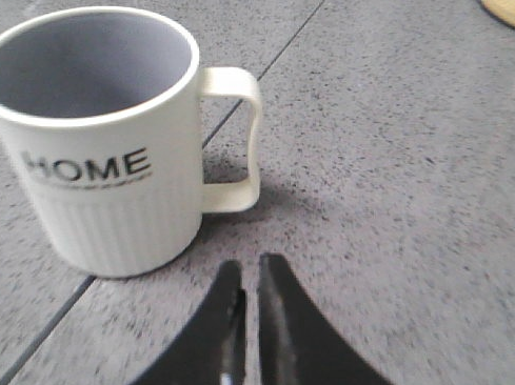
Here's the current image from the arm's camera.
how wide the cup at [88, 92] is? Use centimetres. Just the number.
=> 9.3
